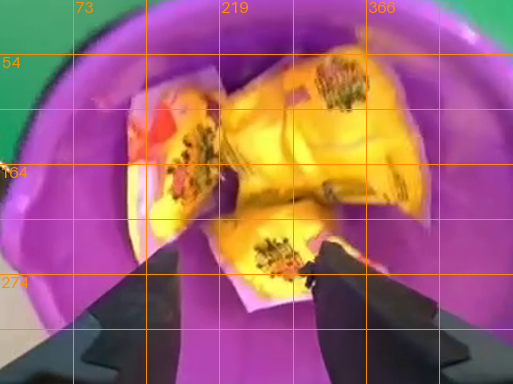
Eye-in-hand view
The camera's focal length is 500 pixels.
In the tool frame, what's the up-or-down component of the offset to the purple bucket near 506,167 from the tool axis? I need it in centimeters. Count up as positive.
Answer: +0.8
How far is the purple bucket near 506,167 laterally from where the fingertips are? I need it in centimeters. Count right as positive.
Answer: +7.7
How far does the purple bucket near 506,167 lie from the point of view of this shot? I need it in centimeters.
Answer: 14.5
